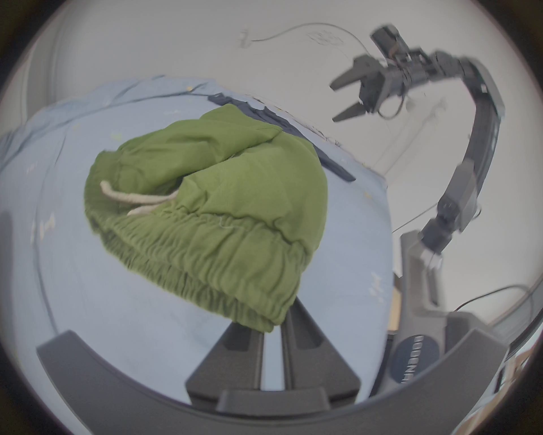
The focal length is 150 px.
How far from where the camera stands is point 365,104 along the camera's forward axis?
206 millimetres

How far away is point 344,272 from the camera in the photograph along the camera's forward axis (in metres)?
0.182

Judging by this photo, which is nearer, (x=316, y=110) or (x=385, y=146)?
(x=385, y=146)

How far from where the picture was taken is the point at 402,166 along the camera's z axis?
0.560 meters

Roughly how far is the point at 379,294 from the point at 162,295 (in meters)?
0.276

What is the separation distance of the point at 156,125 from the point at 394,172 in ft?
3.179

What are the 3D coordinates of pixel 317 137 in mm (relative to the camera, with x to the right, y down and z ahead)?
(235, -407, 680)

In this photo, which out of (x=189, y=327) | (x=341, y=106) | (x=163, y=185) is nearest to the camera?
(x=189, y=327)

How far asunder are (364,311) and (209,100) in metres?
0.852

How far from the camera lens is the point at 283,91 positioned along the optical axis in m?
0.758

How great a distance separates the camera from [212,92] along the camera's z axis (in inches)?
22.32

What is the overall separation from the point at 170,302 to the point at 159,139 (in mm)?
179

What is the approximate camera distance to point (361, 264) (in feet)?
0.674

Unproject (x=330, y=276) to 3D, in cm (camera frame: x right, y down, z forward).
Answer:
(7.4, 7.6, 17.0)

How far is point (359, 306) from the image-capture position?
154 millimetres

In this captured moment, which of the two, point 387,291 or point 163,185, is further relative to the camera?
point 387,291

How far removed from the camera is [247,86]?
85.8 centimetres

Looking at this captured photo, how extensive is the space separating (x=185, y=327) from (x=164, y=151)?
170mm

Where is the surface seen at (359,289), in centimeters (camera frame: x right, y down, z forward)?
(12.1, 10.1, 17.2)

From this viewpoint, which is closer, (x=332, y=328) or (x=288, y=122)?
(x=332, y=328)

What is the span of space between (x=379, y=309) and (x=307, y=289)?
0.130 meters

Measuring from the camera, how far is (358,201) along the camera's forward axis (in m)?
0.352

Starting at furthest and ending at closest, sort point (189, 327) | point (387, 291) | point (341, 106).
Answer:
point (341, 106) > point (387, 291) > point (189, 327)
